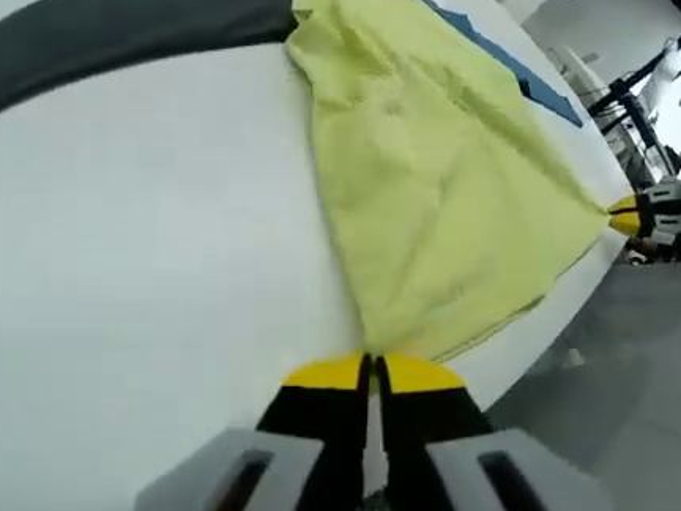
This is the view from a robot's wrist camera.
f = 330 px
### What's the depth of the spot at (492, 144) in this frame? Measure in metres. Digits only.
0.248

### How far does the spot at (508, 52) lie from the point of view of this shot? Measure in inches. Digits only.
17.7

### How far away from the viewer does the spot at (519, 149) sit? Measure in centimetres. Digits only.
26.9

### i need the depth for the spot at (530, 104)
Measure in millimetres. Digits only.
370

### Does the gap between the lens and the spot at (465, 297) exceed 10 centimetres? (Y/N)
Y

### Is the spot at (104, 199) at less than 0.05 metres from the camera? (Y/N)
N

